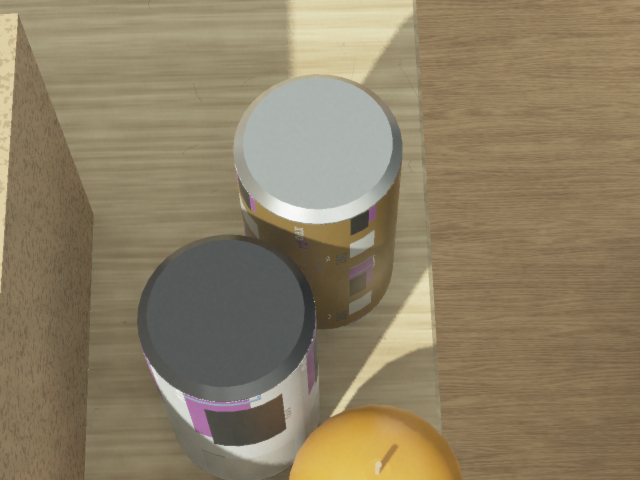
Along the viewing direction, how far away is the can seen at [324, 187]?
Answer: 20.8 inches
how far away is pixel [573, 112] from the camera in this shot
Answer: 60.1 inches
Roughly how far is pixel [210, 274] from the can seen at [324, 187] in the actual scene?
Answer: 2.2 inches
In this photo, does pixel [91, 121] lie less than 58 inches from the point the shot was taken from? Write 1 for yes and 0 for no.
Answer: 1
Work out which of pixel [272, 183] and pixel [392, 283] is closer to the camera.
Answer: Pixel [272, 183]
